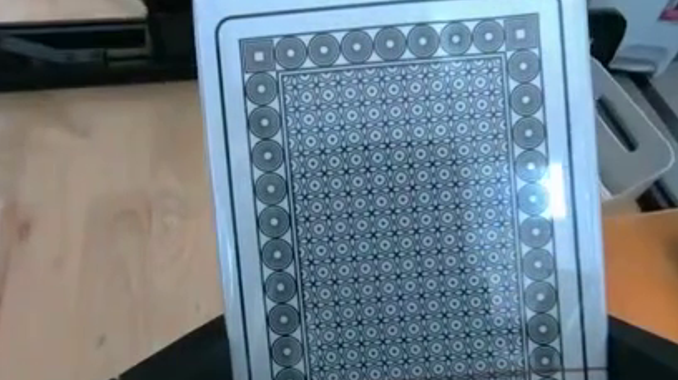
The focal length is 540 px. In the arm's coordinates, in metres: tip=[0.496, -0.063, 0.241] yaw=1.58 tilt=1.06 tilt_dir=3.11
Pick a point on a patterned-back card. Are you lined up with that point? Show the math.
Patterned-back card: pixel (402, 224)
Spot straight below the gripper: (416, 332)
Error right in the picture ~ -0.006 m
Error up in the picture ~ 0.007 m
Picture right, in the arm's axes = (cos(yaw), sin(yaw)) = (cos(1.58), sin(1.58)) = (-0.009, 1.000)
Picture up, in the arm's axes = (-sin(yaw), cos(yaw)) = (-1.000, -0.009)
Move = error right * picture right + error up * picture up = -0.006 * (-0.009, 1.000) + 0.007 * (-1.000, -0.009) = (-0.007, -0.006) m
Goal = tip + move = (0.496, -0.063) + (-0.007, -0.006) = (0.489, -0.069) m
Length of the move = sqrt((-0.007)**2 + (-0.006)**2) = 0.009 m
Lined up (within 0.02 m)? 0.009 < 0.02, so yes
